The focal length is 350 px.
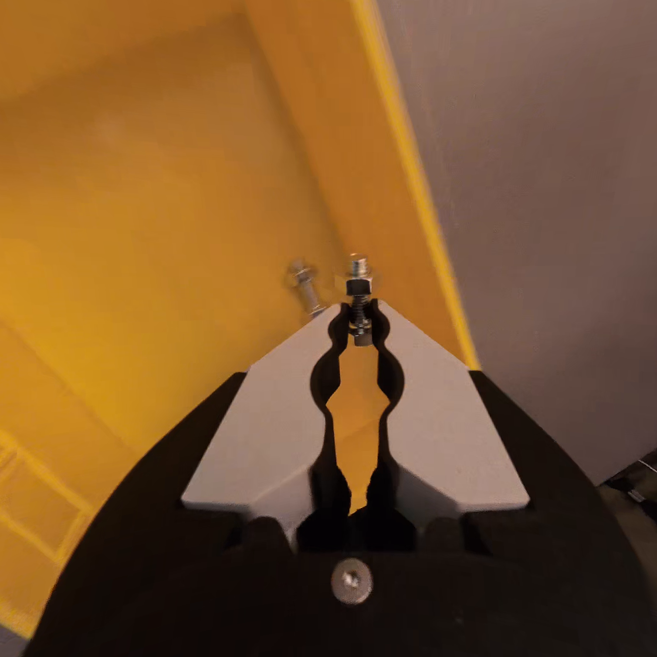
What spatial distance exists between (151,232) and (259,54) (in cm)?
10.9

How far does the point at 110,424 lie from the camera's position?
23.2cm

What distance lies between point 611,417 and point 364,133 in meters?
0.40

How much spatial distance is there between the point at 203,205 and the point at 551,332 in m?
0.29

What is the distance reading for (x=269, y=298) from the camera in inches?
9.00

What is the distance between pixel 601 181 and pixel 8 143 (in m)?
0.37

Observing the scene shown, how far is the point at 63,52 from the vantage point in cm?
15.9

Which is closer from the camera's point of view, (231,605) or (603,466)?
(231,605)

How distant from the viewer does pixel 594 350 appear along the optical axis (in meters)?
0.31

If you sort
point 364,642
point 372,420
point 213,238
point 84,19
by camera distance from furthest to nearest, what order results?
point 372,420, point 213,238, point 84,19, point 364,642

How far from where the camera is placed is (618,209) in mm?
265

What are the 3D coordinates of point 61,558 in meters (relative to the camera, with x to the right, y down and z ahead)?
(-0.119, 0.105, 0.171)

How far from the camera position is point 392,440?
2.92 inches

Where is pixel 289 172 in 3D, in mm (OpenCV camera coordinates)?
(-20, -90, 209)

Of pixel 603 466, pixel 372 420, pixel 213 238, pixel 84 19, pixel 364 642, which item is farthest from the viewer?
pixel 603 466

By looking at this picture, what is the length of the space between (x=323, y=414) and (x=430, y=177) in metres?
0.20

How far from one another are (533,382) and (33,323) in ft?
1.20

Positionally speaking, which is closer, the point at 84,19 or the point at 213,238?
the point at 84,19

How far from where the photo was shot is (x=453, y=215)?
239 millimetres

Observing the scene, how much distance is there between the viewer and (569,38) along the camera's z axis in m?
0.21

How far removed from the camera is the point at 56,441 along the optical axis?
19.6cm

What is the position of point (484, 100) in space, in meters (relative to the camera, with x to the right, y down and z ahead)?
(0.101, -0.145, 0.218)
